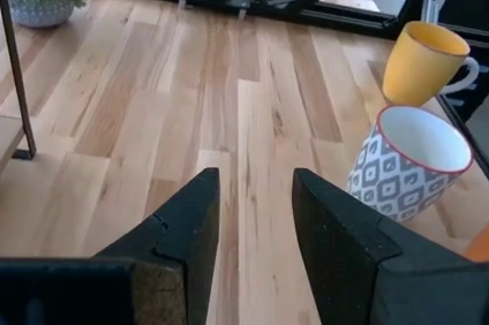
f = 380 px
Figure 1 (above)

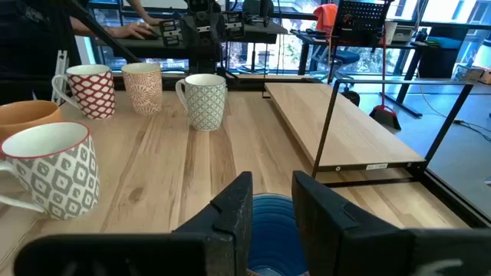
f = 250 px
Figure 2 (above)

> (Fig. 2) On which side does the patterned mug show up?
left
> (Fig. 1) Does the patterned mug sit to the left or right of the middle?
right
